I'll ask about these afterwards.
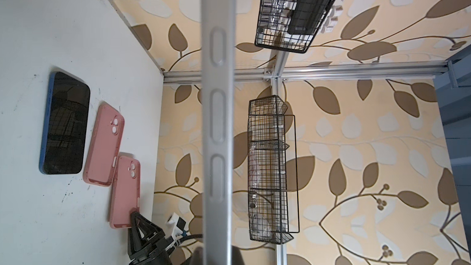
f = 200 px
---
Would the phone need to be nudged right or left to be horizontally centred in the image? right
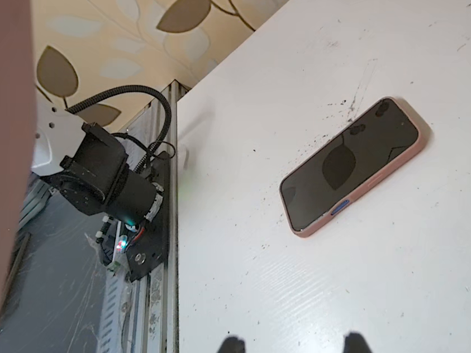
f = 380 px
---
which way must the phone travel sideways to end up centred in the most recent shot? left
